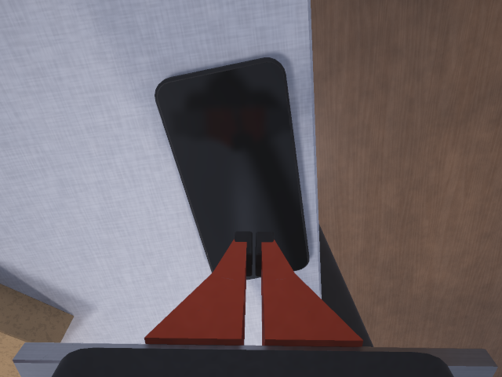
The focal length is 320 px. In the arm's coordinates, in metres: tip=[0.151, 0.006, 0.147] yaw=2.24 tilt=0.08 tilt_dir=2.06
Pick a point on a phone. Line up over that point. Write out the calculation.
Phone: at (237, 155)
Spot straight below the gripper: (246, 179)
Gap right in the picture ≈ -0.005 m
Gap up in the picture ≈ 0.017 m
Picture right, in the arm's axes = (cos(yaw), sin(yaw)) = (cos(2.24), sin(2.24)) = (-0.620, 0.784)
Picture up, in the arm's axes = (-sin(yaw), cos(yaw)) = (-0.784, -0.620)
Move = gap right × picture right + gap up × picture up = -0.005 × (-0.620, 0.784) + 0.017 × (-0.784, -0.620) = (-0.010, -0.014) m
Goal = tip + move = (0.151, 0.006) + (-0.010, -0.014) = (0.141, -0.008) m
Length of the move = √((-0.010)² + (-0.014)²) = 0.017 m
Lined up to begin with (within 0.02 m)? 0.017 < 0.02, so yes
